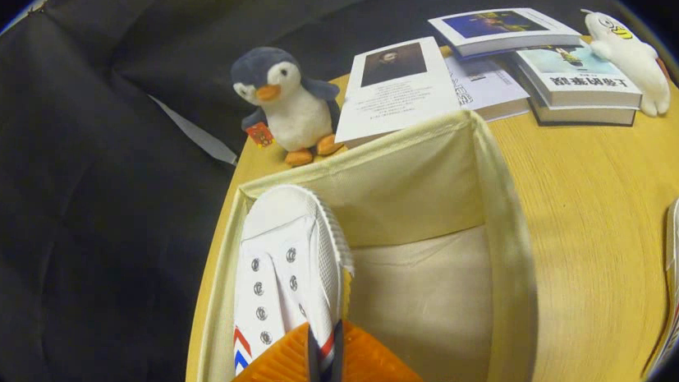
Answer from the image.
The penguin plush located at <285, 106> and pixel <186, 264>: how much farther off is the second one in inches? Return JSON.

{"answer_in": 14.9}

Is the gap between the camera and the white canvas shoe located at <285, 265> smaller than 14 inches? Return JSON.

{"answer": true}

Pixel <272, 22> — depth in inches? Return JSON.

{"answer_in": 21.7}

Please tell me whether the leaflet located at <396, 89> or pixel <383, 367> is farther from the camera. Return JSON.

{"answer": "leaflet located at <396, 89>"}

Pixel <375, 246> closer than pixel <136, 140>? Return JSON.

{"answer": true}

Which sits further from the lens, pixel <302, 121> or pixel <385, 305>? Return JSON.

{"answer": "pixel <302, 121>"}

